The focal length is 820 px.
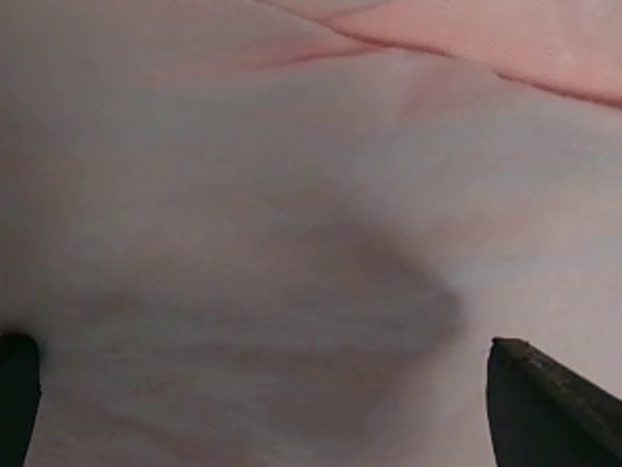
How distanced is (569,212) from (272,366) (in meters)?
0.067

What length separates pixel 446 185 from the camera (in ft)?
0.503

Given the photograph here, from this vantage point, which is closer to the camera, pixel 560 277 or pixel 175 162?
pixel 175 162

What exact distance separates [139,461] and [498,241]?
0.284 ft

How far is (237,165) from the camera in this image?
14.0cm

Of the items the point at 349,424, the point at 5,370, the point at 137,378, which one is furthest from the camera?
the point at 349,424

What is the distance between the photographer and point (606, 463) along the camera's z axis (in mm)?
92

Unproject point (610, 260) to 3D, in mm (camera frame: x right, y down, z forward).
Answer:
(63, 6, 173)

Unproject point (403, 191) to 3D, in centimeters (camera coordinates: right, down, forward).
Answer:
(1.7, -0.8, 15.2)

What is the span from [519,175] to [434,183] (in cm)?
1.7

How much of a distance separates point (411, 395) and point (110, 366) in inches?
2.60

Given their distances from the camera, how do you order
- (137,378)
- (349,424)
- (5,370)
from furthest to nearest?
(349,424), (137,378), (5,370)

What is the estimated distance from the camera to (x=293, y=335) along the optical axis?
0.161 m

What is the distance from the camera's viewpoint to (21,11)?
0.119m

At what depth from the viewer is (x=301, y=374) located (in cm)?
16.8

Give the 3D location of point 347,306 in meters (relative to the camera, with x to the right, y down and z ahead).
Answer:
(0.007, 0.014, 0.161)

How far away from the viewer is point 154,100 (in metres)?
0.131

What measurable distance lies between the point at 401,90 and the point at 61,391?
0.278 feet

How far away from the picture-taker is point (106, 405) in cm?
15.9

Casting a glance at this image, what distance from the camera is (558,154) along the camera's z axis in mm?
156

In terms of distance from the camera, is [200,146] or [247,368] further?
[247,368]

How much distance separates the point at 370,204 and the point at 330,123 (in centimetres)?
1.9

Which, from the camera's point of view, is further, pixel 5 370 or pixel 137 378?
pixel 137 378
